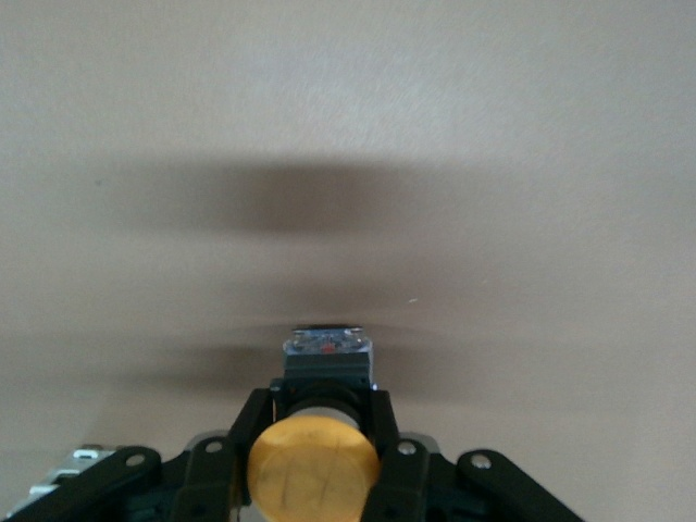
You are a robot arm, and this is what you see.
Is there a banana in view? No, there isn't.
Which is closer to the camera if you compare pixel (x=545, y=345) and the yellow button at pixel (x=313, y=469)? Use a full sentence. Of pixel (x=545, y=345) and the yellow button at pixel (x=313, y=469), the one in front from the camera's view is the yellow button at pixel (x=313, y=469).
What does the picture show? A black gripper with a round yellow disc and a clear-topped part at its center, in front of a plain pale surface with soft shadows.
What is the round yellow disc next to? It is between the black arms of the gripper.
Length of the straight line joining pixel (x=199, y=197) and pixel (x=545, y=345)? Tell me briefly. The straight-line distance between pixel (x=199, y=197) and pixel (x=545, y=345) is 6.8 inches.
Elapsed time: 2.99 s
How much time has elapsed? 2.99 s
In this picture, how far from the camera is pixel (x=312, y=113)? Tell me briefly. The camera is separated from pixel (x=312, y=113) by 6.9 inches.
